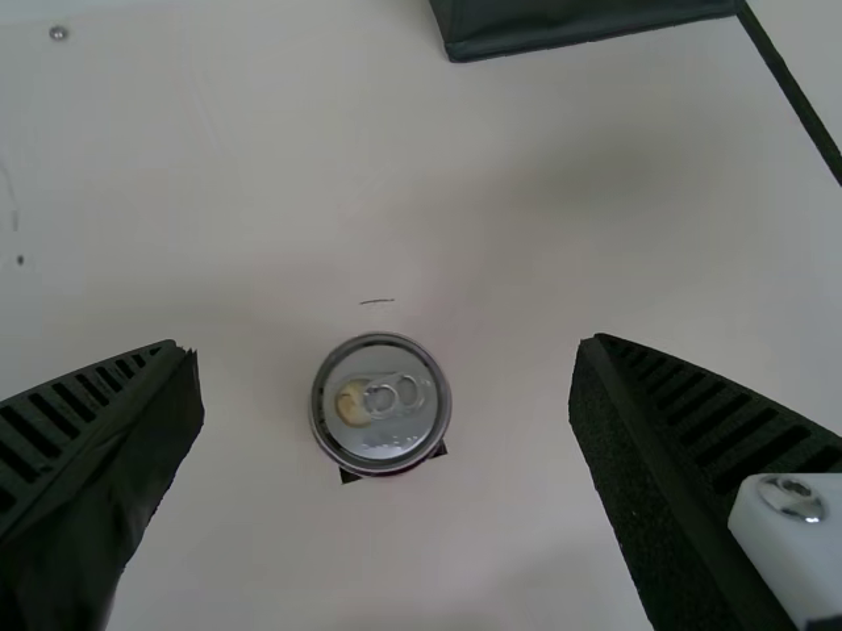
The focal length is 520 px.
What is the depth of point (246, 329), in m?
0.359
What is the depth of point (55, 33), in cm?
43.0
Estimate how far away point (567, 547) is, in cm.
32.6
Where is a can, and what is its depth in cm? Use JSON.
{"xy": [380, 427], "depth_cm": 33.6}
